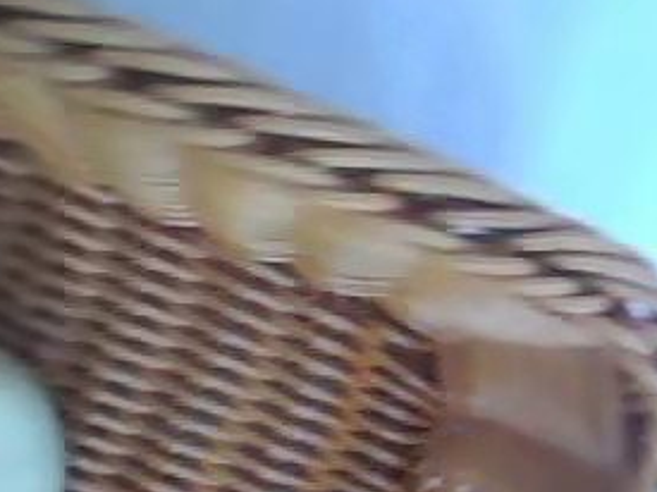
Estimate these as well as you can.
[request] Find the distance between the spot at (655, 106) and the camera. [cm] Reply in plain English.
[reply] I'd estimate 26.5 cm.
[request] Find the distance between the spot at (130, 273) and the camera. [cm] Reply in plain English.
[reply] I'd estimate 27.9 cm.
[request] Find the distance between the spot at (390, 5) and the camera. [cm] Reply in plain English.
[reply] I'd estimate 26.9 cm.
